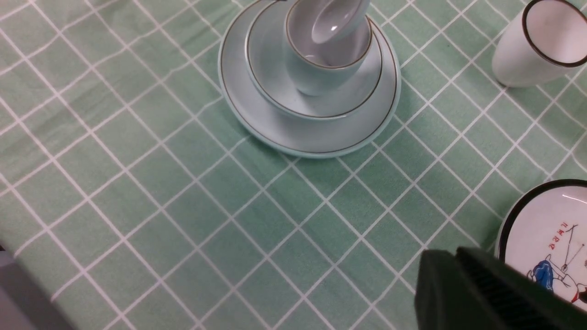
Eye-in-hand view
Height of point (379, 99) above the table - 17 millimeters
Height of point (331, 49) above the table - 74 millimeters
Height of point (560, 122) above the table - 0 millimeters
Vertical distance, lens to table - 382 millimeters
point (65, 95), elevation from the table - 0 millimeters
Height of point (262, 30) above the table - 42 millimeters
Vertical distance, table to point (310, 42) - 70 millimeters
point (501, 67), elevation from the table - 21 millimeters
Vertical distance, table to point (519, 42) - 67 millimeters
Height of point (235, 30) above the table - 17 millimeters
